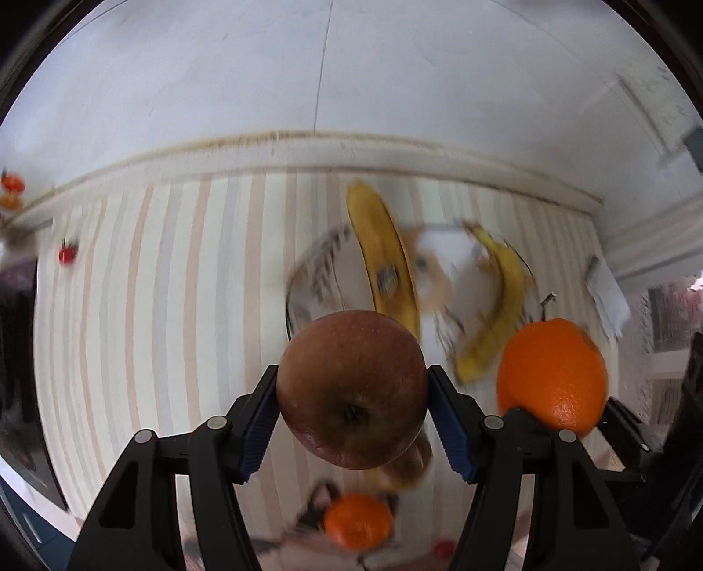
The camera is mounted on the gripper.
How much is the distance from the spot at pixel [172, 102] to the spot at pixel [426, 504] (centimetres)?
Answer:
I'd say 48.4 centimetres.
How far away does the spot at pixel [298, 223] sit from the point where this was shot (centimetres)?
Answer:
About 26.6 centimetres.
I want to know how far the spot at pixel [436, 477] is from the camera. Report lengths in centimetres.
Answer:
Roughly 24.1 centimetres from the viewpoint.
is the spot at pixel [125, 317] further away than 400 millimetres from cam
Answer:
No
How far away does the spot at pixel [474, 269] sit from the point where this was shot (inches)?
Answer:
Approximately 11.1 inches.
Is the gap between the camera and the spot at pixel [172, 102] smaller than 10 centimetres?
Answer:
No
